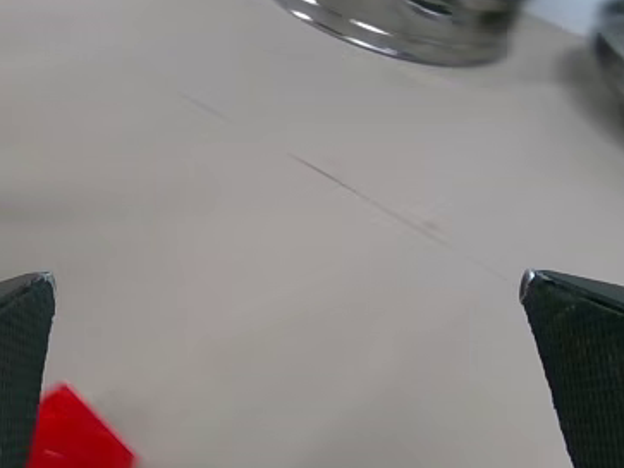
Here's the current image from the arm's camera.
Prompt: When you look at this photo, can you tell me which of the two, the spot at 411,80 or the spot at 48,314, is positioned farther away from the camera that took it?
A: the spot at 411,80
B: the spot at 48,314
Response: A

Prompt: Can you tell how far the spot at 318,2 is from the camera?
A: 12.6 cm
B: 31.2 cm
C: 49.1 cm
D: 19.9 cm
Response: C

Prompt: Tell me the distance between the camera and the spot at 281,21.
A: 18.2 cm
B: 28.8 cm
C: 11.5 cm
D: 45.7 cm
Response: D

